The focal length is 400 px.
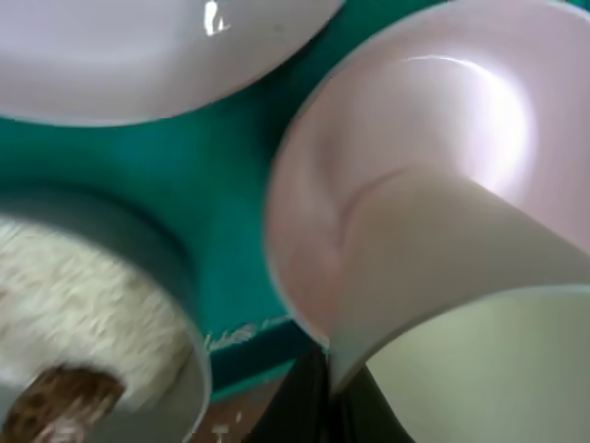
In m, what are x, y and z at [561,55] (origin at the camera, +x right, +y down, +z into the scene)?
(0.072, -0.045, 0.101)

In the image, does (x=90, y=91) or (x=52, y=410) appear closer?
(x=90, y=91)

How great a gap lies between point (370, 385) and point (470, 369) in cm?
6.0

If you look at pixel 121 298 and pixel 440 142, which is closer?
pixel 440 142

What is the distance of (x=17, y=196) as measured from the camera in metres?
0.147

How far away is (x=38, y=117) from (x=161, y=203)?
1.92 inches

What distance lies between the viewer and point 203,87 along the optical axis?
0.129m

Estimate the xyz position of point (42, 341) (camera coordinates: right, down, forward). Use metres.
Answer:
(-0.101, 0.048, 0.168)

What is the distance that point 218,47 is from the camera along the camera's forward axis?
12.8 centimetres

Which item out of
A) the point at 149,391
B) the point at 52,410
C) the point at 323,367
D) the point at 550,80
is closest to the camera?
the point at 323,367

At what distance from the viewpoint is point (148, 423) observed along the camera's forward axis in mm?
173

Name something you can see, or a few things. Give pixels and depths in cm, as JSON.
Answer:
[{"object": "pink bowl", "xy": [465, 112], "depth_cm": 13.0}, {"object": "small white cup", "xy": [514, 332], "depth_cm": 11.0}, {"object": "pale plate", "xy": [122, 51], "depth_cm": 13.0}]

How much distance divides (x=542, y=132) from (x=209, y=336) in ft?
0.524

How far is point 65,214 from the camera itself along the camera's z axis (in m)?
0.132

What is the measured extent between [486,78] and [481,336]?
0.266 feet

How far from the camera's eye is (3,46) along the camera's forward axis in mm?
127

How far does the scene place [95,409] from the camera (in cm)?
16.3

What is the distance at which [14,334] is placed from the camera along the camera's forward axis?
167 mm
